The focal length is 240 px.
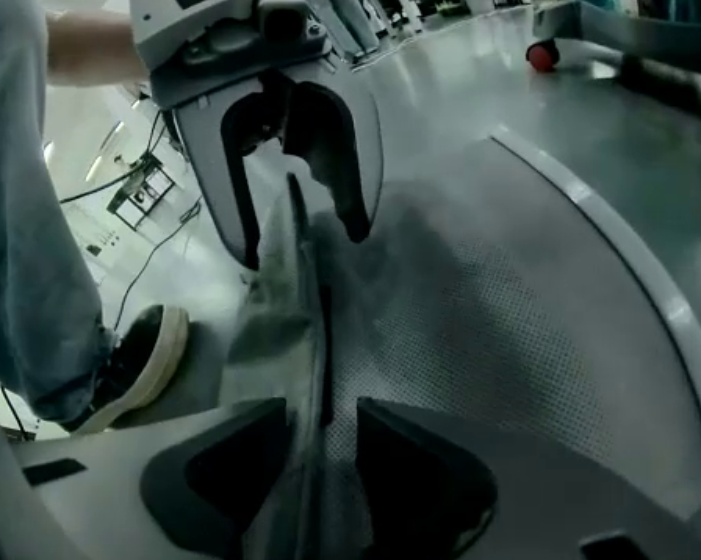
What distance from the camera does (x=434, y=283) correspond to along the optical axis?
0.456 feet

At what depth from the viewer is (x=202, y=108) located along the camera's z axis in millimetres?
95

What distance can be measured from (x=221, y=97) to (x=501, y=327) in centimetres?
18.8

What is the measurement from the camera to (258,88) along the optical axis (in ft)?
0.34

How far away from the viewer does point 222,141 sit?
10.2 centimetres

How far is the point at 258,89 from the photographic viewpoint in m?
0.10

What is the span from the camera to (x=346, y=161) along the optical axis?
0.440ft

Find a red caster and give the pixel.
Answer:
(535, 57)

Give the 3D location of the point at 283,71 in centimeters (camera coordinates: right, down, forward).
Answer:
(-3.4, -11.9, 10.5)

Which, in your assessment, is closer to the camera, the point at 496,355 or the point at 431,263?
the point at 496,355

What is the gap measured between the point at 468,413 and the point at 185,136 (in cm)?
20.0

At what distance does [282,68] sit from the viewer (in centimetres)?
10.4

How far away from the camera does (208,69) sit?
8.9 cm

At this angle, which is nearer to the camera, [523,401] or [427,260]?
[523,401]

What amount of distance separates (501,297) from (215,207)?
15.8 centimetres

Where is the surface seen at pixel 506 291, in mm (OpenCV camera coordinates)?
(84, 6, 118)
